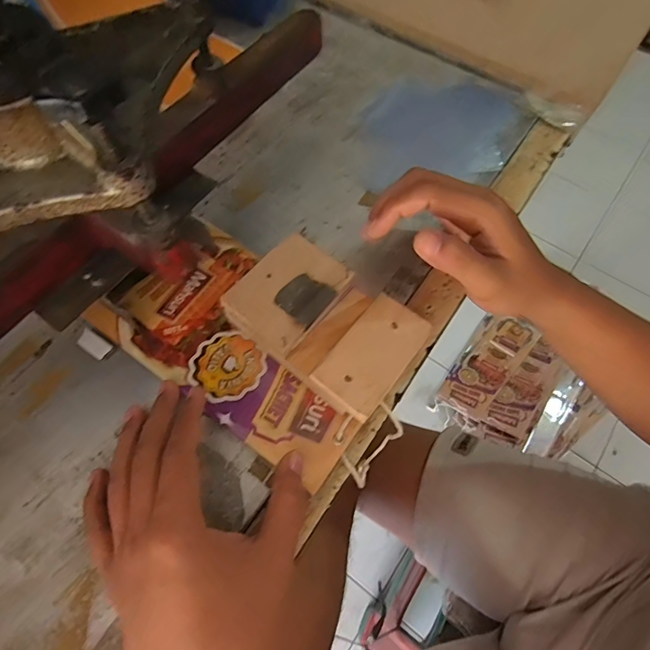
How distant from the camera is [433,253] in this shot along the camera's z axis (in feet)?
0.872

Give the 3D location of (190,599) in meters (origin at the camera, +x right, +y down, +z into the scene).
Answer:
(-0.065, 0.132, 0.205)

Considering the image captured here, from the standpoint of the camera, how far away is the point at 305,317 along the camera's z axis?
0.943 ft

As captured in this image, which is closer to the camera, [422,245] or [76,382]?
[422,245]

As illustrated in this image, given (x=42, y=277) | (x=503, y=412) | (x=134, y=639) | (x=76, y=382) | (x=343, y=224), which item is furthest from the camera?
(x=503, y=412)

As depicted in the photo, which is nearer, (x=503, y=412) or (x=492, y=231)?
(x=492, y=231)

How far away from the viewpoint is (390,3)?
646 millimetres

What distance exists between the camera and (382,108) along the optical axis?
1.373ft

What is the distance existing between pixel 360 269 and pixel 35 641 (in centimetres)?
32.0

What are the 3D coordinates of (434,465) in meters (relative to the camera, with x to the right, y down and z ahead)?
(0.127, 0.163, 0.497)

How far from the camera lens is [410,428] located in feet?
1.885

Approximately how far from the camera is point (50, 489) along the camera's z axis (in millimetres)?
279

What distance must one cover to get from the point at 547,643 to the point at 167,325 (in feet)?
1.468

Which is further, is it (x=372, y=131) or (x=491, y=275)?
(x=372, y=131)

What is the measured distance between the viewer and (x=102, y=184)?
8.13 inches

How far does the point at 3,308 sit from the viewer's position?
26.4 centimetres

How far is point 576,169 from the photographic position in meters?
1.697

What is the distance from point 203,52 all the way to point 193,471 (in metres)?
0.276

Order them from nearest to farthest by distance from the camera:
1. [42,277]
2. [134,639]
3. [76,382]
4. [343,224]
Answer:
[134,639] → [42,277] → [76,382] → [343,224]

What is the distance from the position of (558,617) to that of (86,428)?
1.480 ft

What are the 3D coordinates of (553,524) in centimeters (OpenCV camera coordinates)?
(22.9, 20.0, 42.8)

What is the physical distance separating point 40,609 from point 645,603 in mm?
480

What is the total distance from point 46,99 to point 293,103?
317mm
